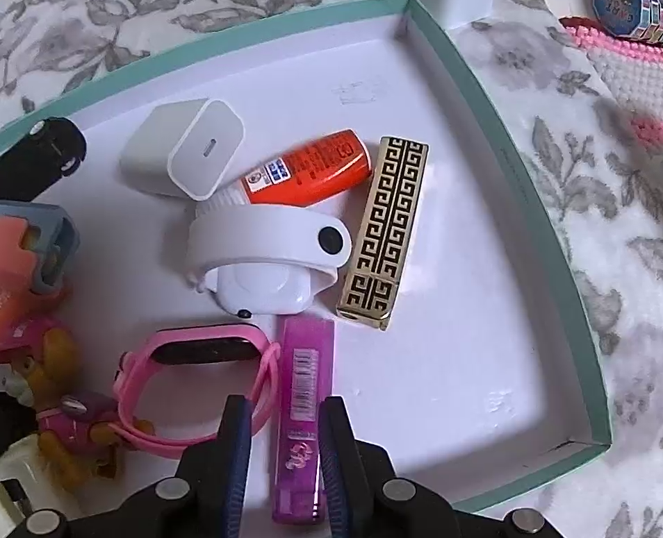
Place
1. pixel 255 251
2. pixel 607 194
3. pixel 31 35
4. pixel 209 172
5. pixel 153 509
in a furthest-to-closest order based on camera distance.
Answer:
1. pixel 31 35
2. pixel 607 194
3. pixel 209 172
4. pixel 255 251
5. pixel 153 509

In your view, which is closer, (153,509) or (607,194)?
(153,509)

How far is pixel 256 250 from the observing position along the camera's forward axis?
0.134 metres

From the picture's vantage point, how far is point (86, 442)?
0.137 meters

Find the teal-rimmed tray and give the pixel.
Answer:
[508,132]

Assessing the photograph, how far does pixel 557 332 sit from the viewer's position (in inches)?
6.25

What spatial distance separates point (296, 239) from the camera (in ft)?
0.446

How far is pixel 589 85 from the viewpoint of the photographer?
210 millimetres

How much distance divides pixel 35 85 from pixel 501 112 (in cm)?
29.3

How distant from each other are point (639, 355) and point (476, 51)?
0.183 metres

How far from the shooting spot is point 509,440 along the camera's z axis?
6.11 inches

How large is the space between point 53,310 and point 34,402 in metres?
0.054

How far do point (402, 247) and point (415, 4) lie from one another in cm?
13.5

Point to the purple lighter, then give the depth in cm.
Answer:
(303, 418), 15.0 cm

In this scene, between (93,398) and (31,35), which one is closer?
(93,398)

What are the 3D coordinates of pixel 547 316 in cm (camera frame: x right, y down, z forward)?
(9.2, 1.8, 16.4)

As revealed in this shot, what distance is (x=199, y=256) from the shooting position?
14.0cm

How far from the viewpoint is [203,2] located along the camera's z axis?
0.238 m

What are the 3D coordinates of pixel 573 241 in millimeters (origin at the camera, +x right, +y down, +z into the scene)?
(116, -14, 181)
